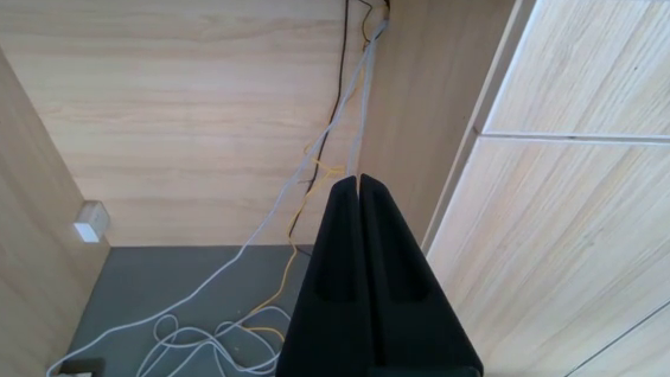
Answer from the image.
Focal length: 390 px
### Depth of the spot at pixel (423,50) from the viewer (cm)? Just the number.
51.1

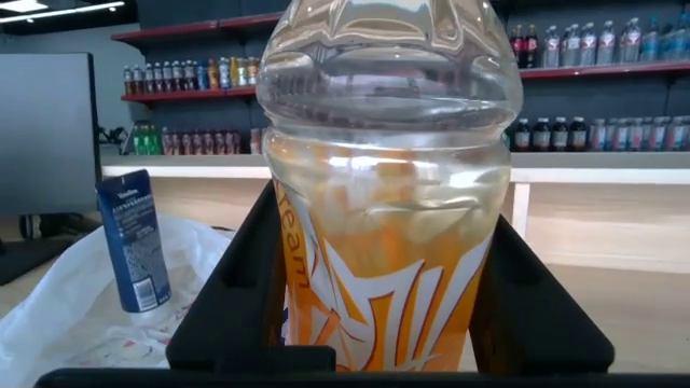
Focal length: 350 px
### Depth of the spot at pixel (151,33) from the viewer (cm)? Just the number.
196.5

